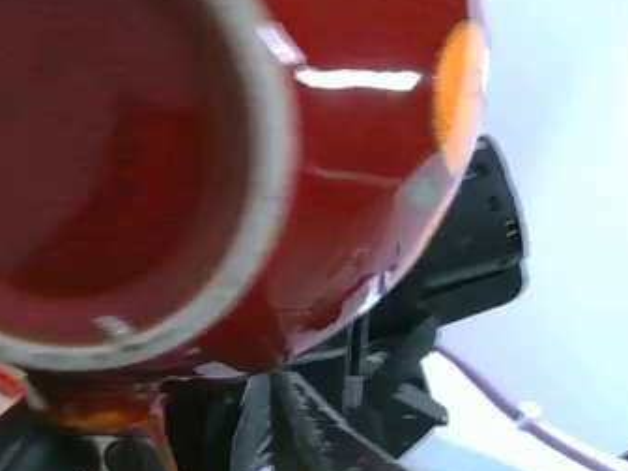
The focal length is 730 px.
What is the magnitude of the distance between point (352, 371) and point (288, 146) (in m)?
0.159

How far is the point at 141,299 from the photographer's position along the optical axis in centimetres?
8.3

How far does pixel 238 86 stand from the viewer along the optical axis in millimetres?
74

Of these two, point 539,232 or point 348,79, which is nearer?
point 348,79

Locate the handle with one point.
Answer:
(124,453)

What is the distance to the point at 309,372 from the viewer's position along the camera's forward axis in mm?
209

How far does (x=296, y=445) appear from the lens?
10.1cm

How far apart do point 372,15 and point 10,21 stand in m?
0.038

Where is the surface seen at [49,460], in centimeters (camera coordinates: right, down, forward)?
(-3.9, 3.3, 10.1)

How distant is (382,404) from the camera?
1.076 feet

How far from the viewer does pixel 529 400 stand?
78.7 centimetres

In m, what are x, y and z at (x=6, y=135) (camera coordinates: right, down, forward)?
(-0.033, -0.011, 0.075)

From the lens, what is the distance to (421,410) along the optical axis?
1.096 feet

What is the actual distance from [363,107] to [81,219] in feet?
0.110

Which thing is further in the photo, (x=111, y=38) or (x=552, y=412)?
(x=552, y=412)

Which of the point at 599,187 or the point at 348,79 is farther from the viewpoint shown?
the point at 599,187

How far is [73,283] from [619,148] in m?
0.760

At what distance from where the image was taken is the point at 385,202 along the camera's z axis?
88mm
